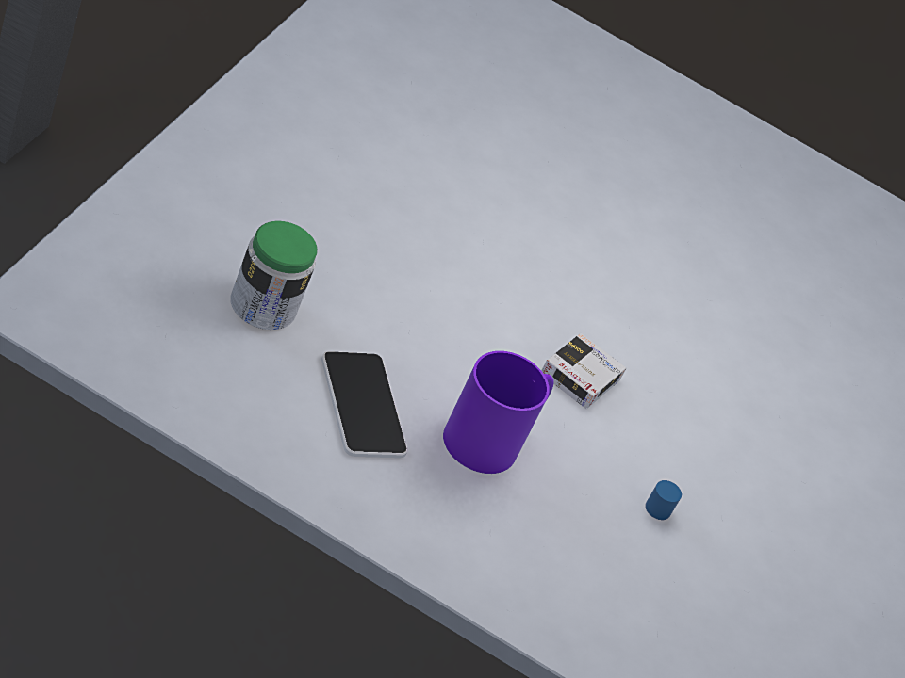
Seen from the camera, the cylinder located at (663, 500) lies at a depth of 2.58m.
The distance from the jar located at (274, 275) to the box located at (584, 370) is 0.41m.
Comparing point (361, 401) and point (377, 661), the more distant object is point (377, 661).
